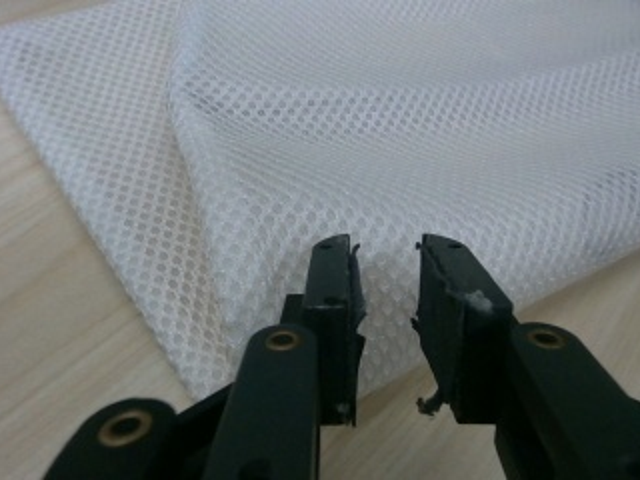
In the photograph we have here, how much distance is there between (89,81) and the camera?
0.168 m

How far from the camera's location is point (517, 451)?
65mm

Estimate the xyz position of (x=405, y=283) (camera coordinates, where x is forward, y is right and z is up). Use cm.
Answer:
(11.3, 2.3, -1.1)

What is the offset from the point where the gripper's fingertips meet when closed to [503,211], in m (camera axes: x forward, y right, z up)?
(0.017, 0.038, 0.016)

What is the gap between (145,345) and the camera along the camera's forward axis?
13.0 centimetres

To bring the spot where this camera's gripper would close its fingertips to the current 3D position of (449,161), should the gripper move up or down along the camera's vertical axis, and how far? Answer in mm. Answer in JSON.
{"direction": "up", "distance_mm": 36}

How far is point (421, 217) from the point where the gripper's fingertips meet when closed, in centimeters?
2.3

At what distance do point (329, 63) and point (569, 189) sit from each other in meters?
0.104

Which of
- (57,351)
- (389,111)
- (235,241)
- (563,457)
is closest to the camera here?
(563,457)

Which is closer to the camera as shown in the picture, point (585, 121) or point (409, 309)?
point (409, 309)

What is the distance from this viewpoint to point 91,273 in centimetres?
14.0

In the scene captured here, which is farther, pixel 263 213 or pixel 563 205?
pixel 563 205

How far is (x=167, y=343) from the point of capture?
4.41 inches

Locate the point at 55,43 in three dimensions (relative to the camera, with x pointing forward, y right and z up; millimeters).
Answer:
(175, -102, 76)

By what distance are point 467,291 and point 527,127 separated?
0.119m

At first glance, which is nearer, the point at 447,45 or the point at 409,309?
the point at 409,309

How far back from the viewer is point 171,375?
0.115m

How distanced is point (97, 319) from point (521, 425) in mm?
118

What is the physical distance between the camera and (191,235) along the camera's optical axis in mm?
126

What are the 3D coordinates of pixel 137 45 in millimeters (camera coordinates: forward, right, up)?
(176, -72, 77)

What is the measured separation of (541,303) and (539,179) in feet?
0.140

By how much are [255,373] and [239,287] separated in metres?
0.042

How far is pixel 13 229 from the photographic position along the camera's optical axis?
145 mm

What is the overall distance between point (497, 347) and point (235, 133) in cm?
11.1

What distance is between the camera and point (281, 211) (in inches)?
4.49

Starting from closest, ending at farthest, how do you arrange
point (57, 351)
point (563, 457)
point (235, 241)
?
point (563, 457)
point (235, 241)
point (57, 351)

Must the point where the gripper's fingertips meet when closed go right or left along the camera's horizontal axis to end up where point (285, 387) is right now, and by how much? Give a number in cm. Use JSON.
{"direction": "left", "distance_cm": 2.3}
